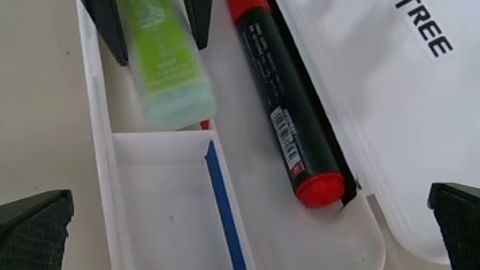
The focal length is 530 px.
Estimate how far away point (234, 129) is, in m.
0.225
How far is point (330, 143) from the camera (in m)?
0.208
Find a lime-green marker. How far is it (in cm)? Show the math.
Location: (172, 82)
Endpoints: (125, 38), (185, 18)
Span in the image = sqrt((185 - 125)**2 + (38 - 18)**2) = 63 px
Actual span ~ 2.4 cm
Distance from the camera = focal length * actual span / span in the image = 530 * 2.4 / 63 = 20.2 cm
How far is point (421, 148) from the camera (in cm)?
19.0
